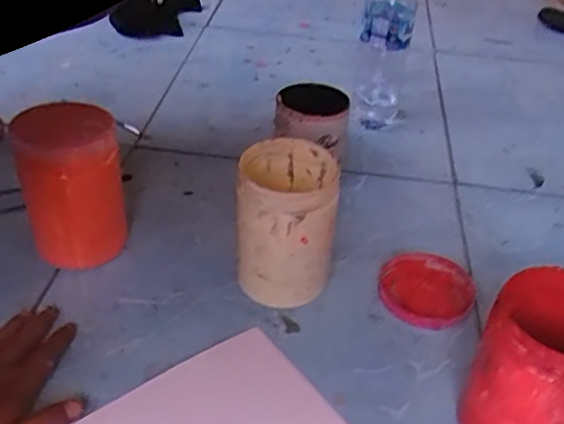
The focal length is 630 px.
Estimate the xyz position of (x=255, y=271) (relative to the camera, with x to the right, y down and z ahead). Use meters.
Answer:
(-0.023, 0.052, 0.559)

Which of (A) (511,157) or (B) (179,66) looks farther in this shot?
(B) (179,66)

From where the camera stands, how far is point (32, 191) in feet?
1.857

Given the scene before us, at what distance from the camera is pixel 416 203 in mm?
734

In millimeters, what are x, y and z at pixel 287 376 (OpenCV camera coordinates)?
(5, 136, 520)

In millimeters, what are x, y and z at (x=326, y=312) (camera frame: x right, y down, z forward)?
(42, 93, 588)

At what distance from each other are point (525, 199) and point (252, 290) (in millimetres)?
385

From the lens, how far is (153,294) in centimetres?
59.4

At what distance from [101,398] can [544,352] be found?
1.089ft

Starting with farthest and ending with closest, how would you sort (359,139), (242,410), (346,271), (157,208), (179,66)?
(179,66), (359,139), (157,208), (346,271), (242,410)

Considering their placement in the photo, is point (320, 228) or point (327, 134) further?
point (327, 134)

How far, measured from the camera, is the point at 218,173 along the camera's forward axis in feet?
2.510

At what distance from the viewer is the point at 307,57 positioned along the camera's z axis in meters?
1.030

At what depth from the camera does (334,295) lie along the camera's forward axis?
1.984ft

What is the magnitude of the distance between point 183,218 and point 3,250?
7.08 inches

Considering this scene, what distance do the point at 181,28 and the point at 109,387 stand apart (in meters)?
0.715

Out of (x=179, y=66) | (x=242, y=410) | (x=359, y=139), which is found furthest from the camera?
(x=179, y=66)

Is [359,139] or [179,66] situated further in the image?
[179,66]

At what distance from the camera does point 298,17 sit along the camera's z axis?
1147 mm

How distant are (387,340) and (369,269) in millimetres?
85

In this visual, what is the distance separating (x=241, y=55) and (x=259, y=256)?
55.9 centimetres

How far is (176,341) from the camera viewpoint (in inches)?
21.65

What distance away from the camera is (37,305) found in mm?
569
